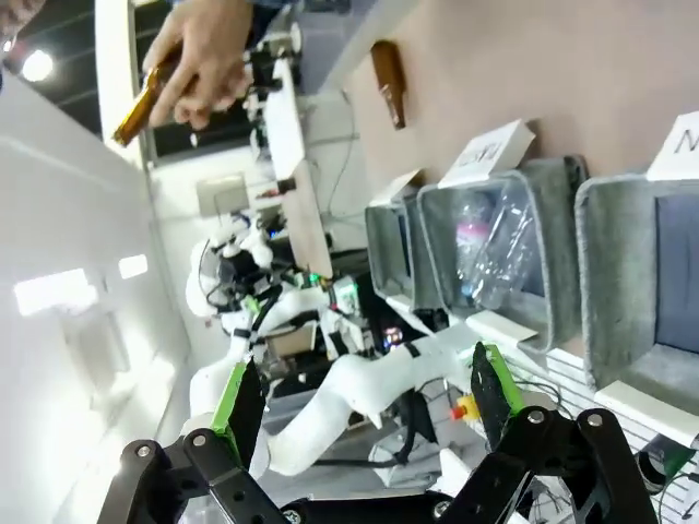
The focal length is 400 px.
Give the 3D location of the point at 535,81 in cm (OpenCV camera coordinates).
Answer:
(22.2, -23.1, 41.4)

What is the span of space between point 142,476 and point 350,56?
331.9 centimetres

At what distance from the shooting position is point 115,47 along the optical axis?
4.507 meters

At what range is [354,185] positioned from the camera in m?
2.048

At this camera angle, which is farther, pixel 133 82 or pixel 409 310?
pixel 133 82

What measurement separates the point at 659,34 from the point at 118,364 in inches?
140.40

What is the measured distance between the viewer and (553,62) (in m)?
0.377

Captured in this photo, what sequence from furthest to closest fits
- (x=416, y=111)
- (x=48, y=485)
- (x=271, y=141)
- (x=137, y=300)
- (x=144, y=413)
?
(x=137, y=300), (x=144, y=413), (x=271, y=141), (x=48, y=485), (x=416, y=111)

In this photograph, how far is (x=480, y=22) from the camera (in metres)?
0.465

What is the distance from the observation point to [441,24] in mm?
547

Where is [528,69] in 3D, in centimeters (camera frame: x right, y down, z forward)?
(21.5, -24.9, 41.7)

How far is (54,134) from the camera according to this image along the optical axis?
240.6 cm

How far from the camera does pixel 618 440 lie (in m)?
0.076

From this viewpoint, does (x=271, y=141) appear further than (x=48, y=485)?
Yes

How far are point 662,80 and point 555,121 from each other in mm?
159

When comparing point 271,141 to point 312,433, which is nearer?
point 312,433

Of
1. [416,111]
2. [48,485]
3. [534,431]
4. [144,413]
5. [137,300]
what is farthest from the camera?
[137,300]

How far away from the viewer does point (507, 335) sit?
1.591ft

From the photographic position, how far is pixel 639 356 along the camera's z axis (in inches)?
13.41

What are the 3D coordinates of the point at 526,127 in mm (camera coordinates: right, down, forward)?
(221, -183, 454)

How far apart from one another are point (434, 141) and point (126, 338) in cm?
346.7

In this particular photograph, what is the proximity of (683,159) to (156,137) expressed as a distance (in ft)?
20.492

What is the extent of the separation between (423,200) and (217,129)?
5.631 m
